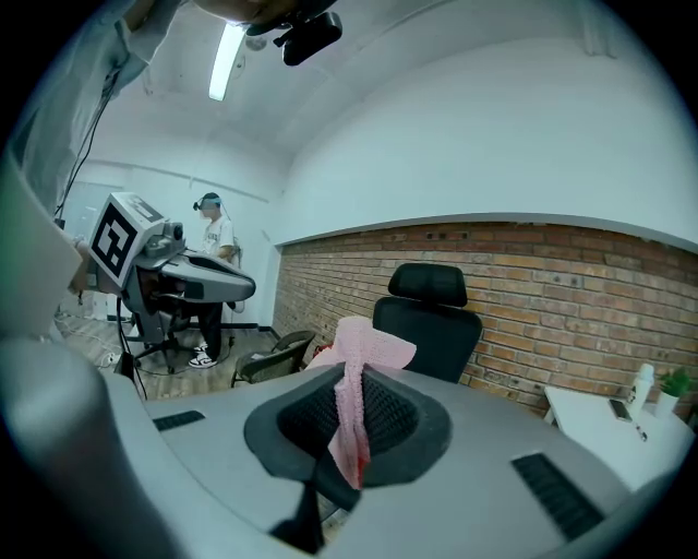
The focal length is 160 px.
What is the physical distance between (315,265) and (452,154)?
68.33 inches

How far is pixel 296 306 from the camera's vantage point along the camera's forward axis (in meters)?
2.25

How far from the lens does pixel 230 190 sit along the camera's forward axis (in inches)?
91.36

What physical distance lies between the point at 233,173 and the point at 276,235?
57.38 inches

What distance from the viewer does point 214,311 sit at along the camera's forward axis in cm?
134.2

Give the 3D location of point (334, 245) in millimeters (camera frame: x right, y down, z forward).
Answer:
(-197, -356, 1773)

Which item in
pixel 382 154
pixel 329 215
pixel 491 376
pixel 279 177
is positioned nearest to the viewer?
pixel 491 376

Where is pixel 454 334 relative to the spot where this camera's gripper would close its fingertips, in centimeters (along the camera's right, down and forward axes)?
(52.5, 23.7, 62.1)

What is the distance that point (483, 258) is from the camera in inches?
29.87

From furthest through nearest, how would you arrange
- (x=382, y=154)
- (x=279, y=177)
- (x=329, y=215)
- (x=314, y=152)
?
(x=279, y=177), (x=314, y=152), (x=329, y=215), (x=382, y=154)

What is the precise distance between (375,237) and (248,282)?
1.27 metres

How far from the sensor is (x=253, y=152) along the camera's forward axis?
243.2cm

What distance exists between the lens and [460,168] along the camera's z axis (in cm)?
73.8

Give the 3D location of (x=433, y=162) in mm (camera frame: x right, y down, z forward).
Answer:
(526, -746, 866)

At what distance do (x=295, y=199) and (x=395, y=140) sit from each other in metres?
1.82

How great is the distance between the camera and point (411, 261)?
1.09 m

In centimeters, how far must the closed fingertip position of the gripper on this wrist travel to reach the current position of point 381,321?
90.5

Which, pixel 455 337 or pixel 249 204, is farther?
pixel 249 204

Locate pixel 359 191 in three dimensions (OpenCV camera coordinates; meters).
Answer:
(0.064, -0.757, 1.345)

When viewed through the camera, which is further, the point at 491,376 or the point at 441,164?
the point at 441,164

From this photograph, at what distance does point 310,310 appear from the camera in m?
1.96

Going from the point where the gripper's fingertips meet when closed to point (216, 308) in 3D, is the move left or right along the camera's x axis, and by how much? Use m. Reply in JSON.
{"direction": "left", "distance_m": 1.363}

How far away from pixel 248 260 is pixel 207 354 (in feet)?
5.89

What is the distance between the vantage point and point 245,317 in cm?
270.1

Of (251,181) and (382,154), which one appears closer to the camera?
(382,154)

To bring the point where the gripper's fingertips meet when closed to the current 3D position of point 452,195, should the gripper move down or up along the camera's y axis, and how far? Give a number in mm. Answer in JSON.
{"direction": "up", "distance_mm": 513}

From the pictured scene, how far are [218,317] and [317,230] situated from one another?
4.620ft
